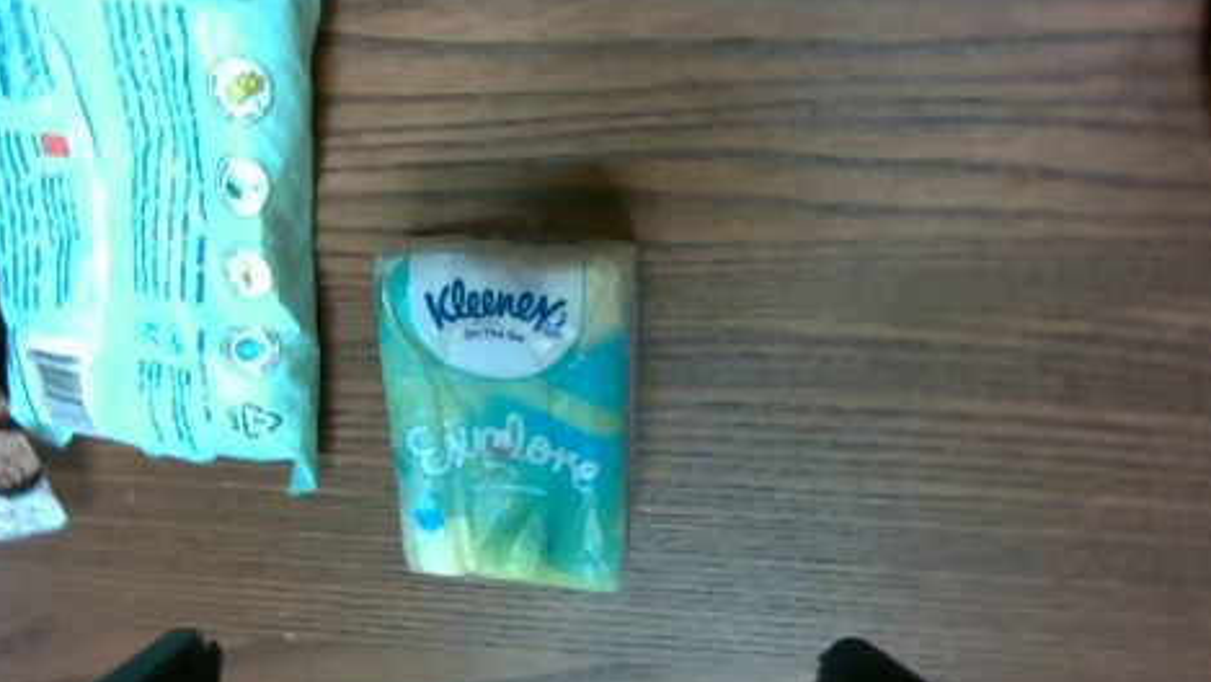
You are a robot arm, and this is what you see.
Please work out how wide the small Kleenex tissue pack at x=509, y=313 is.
51 millimeters

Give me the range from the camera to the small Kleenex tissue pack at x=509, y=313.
167 millimeters

